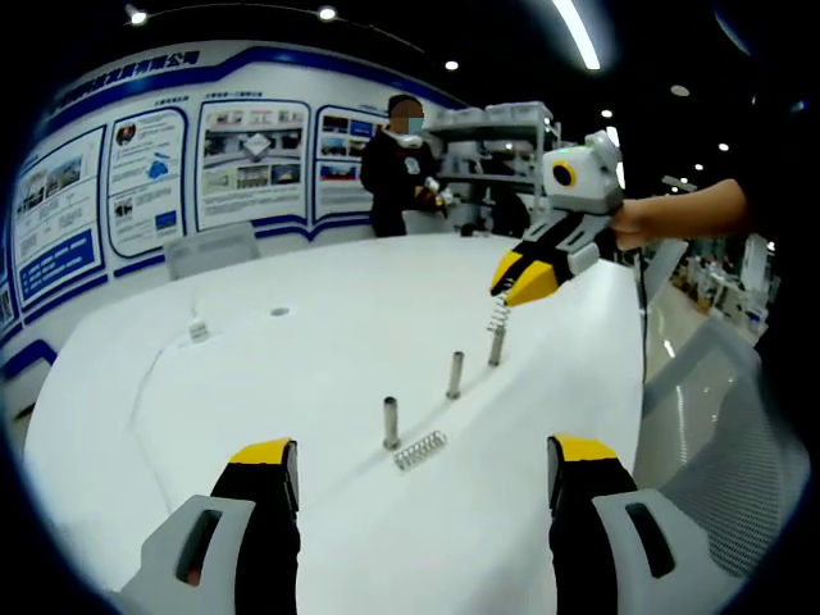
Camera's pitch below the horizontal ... 23°
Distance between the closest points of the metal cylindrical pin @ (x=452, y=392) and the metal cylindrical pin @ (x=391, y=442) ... 9 centimeters
